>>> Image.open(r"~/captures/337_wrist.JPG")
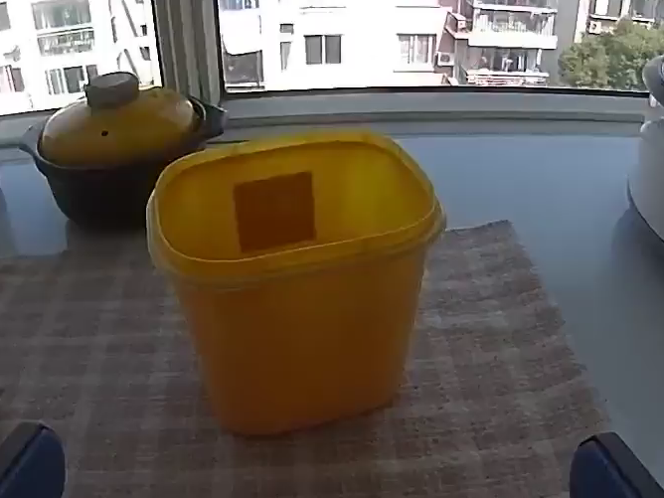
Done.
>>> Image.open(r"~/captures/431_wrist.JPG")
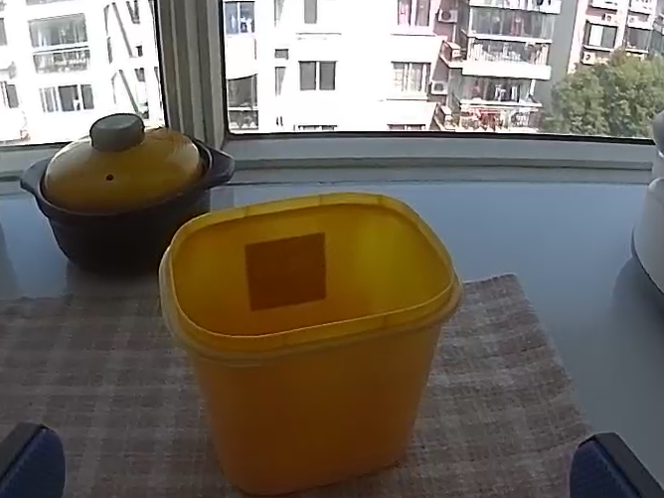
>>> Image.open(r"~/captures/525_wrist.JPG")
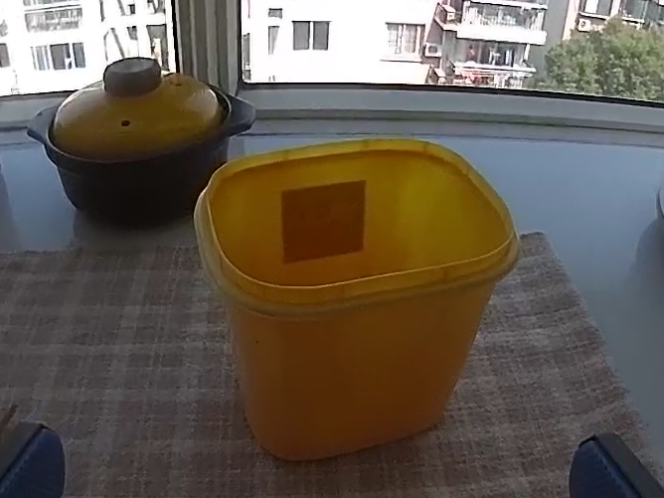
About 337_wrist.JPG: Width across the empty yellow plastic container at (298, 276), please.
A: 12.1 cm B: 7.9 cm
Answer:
A: 12.1 cm
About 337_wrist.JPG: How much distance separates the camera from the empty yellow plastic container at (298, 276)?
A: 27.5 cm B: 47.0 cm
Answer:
A: 27.5 cm
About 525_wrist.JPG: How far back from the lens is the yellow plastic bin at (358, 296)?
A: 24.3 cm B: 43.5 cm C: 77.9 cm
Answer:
A: 24.3 cm
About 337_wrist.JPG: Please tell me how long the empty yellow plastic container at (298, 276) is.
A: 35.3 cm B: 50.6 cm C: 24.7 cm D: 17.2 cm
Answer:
D: 17.2 cm
